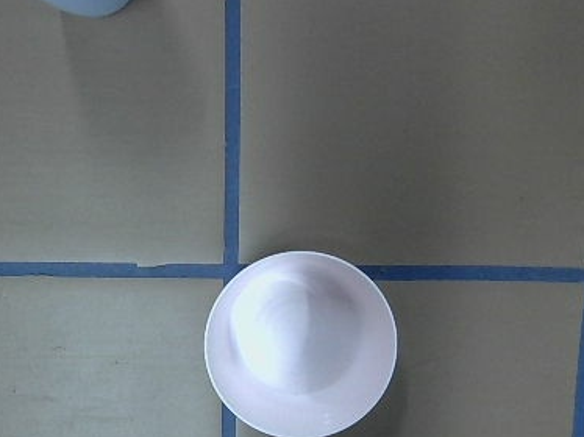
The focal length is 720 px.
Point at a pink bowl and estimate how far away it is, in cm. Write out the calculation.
Location: (302, 345)
Edges: (205, 345), (397, 345)
Span in the image = 397 - 205 = 192 px
Actual span ≈ 12.2 cm
Depth = focal length × actual span / span in the image = 720 × 12.2 / 192 = 45.8 cm
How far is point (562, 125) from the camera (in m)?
0.463
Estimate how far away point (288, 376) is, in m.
0.493
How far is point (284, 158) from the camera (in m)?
0.475
